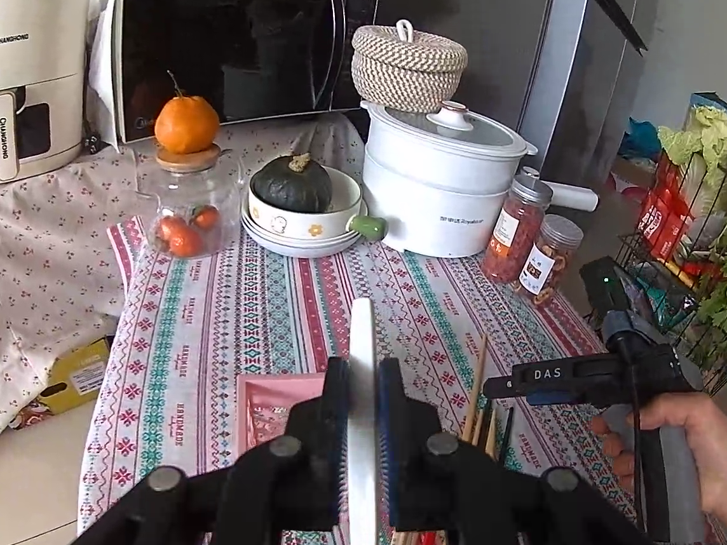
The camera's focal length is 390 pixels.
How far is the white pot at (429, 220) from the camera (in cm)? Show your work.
True size: about 18.6 cm
Opposite edges: (364, 196), (492, 230)
Size in pixels = sqrt((492 - 364)^2 + (230 - 196)^2) = 132 px
Distance from the camera = focal length * true size / size in pixels = 390 * 18.6 / 132 = 55.0 cm
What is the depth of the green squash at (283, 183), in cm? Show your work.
True size: about 10.4 cm
Opposite edges: (250, 183), (331, 183)
Size in pixels = 331 - 250 = 81 px
Distance from the camera = focal length * true size / size in pixels = 390 * 10.4 / 81 = 50.1 cm
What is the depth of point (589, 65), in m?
0.602
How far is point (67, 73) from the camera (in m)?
0.389
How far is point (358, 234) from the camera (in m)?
0.514
